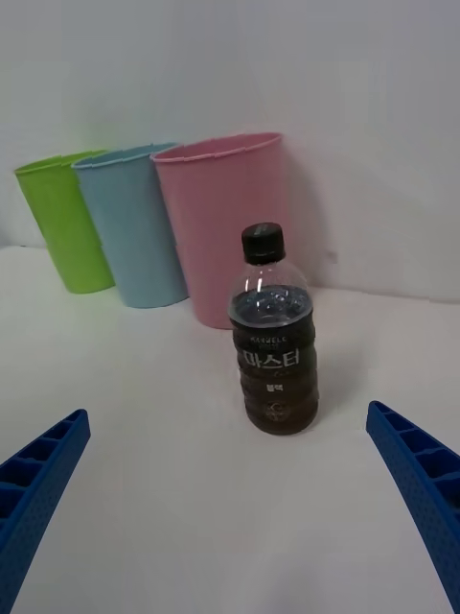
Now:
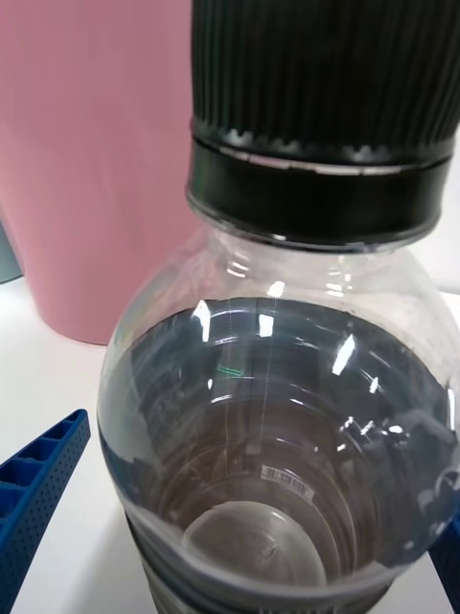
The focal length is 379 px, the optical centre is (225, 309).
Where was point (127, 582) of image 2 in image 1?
[234, 407]
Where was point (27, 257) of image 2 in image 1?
[194, 285]
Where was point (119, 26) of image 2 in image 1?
[236, 193]
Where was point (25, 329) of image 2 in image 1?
[189, 323]
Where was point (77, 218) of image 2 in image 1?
[217, 265]
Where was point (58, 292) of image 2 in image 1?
[207, 301]
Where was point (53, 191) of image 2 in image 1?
[208, 255]
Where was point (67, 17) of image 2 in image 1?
[218, 194]
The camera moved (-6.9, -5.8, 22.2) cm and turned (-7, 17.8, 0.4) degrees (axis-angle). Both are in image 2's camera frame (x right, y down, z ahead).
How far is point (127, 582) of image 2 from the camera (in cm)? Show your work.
Match in image 1: (234, 407)
Lens distortion: too large to triangulate
Estimated depth ≈ 14.9 cm
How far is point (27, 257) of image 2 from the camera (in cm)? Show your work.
Match in image 1: (194, 285)
Lens distortion: small
Without the rotation = (194, 285) rotated by (7, -17.8, -0.4) degrees = (66, 234)
Disparity in x = 66 − 27 = 39 px
Pixels from centre = 66 − 225 = -159 px
Depth = (focal length × move right − pixels from centre × move ahead) / disparity = (379 × (-6.9) − (-159) × 22.2) / 39 = (-2615.1 − (-3529.8)) / 39 = 914.7 / 39 = 23.5 cm
